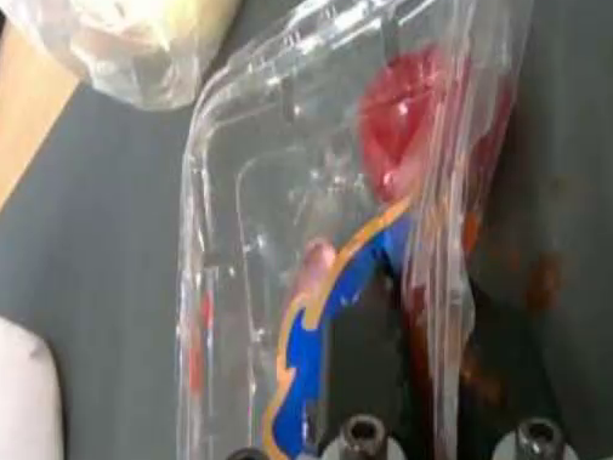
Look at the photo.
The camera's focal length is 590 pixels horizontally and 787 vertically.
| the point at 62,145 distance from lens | 394 millimetres |
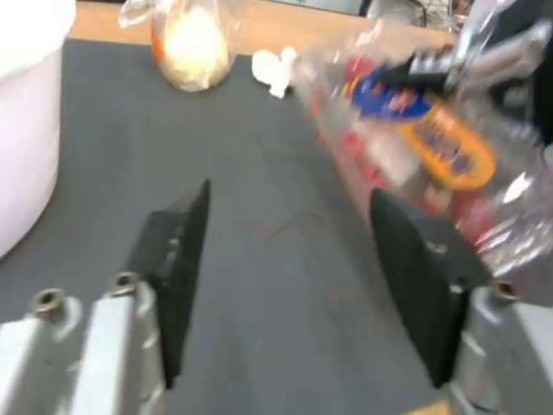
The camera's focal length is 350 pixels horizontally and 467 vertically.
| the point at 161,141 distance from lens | 304 millimetres |
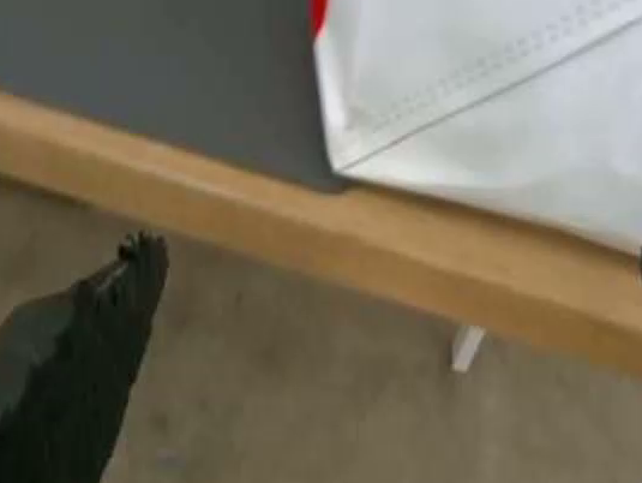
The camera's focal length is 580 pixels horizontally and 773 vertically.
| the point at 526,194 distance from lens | 230 millimetres |
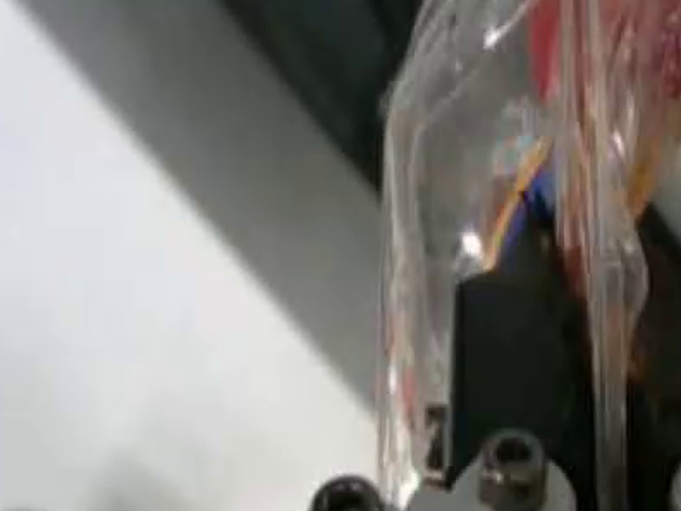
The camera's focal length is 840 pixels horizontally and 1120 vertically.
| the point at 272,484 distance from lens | 934 millimetres |
